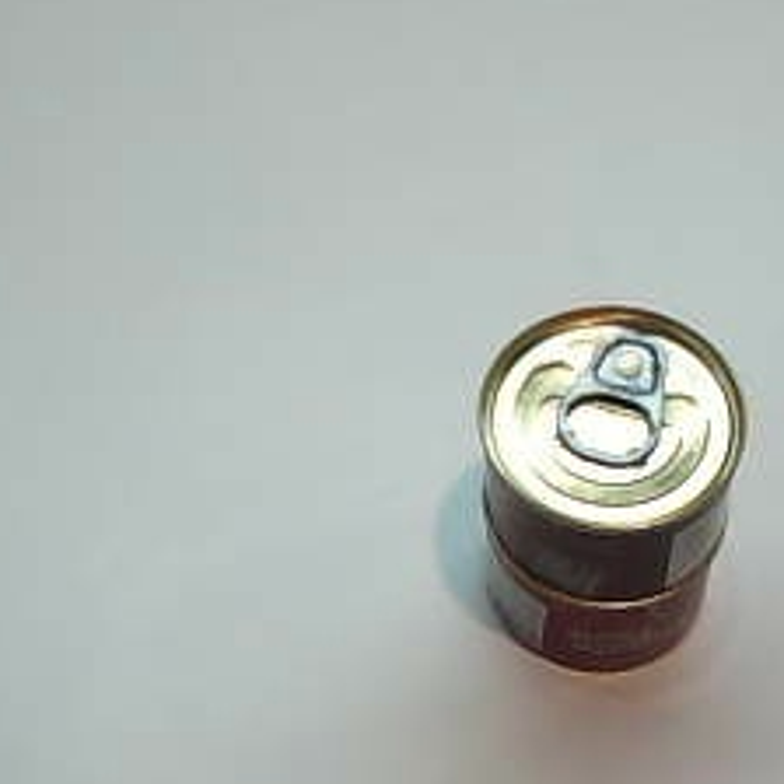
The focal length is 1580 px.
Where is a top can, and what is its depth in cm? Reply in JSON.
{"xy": [614, 418], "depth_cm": 32.6}
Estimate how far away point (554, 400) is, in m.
0.330
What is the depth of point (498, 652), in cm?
37.5
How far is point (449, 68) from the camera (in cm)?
48.1
